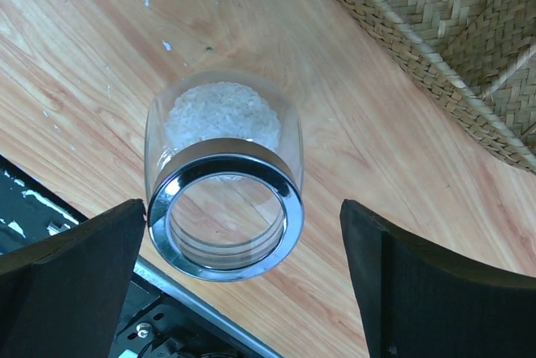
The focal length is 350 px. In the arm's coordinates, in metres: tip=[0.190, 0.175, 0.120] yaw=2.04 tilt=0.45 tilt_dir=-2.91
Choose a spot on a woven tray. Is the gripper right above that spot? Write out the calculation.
Woven tray: pixel (491, 32)
Going straight down, the gripper lands at: (230, 126)
Gap right in the picture ≈ 0.154 m
Gap up in the picture ≈ 0.063 m
Picture right, in the arm's axes = (cos(yaw), sin(yaw)) = (cos(2.04), sin(2.04)) = (-0.452, 0.892)
Picture up, in the arm's axes = (-sin(yaw), cos(yaw)) = (-0.892, -0.452)
Move = gap right × picture right + gap up × picture up = 0.154 × (-0.452, 0.892) + 0.063 × (-0.892, -0.452) = (-0.126, 0.109) m
New position = tip + move = (0.190, 0.175) + (-0.126, 0.109) = (0.064, 0.284) m
Length of the move = √((-0.126)² + 0.109²) = 0.167 m
Lined up (within 0.02 m)? 0.167 ≥ 0.02, so no
